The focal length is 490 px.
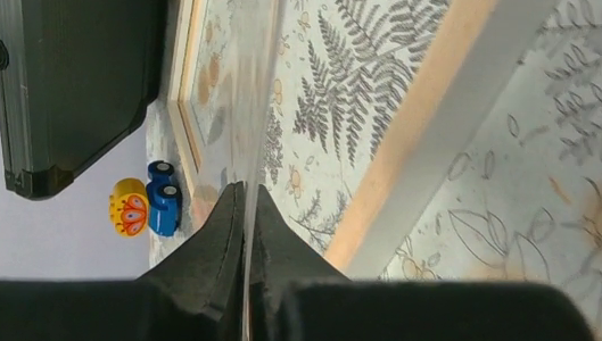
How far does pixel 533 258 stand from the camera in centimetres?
15.0

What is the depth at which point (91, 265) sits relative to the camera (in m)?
0.83

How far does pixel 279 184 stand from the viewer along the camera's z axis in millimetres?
308

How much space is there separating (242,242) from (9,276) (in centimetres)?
84.4

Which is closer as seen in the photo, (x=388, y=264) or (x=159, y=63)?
(x=388, y=264)

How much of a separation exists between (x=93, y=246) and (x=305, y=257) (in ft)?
2.74

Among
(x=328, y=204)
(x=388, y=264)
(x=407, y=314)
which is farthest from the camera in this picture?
(x=328, y=204)

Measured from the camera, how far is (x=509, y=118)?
0.503 feet

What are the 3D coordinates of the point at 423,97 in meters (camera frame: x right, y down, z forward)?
(0.037, -0.023, 0.155)

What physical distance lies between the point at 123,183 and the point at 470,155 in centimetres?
47.0

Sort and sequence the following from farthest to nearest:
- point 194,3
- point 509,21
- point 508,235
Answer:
point 194,3, point 508,235, point 509,21

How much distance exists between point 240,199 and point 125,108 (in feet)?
1.67

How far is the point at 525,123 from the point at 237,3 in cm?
26.9

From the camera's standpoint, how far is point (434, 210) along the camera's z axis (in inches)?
7.30

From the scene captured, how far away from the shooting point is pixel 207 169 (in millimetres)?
434

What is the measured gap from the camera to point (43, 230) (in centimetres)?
79.5

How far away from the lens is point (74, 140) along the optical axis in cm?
49.9

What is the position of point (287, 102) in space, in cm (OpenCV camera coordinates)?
(-0.9, -4.1, 29.3)

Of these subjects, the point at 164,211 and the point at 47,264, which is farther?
the point at 47,264

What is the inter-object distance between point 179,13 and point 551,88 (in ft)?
1.43

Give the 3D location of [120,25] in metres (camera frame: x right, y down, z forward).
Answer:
(-0.198, -0.158, 0.511)

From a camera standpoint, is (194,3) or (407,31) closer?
(407,31)

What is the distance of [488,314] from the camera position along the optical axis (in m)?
0.04
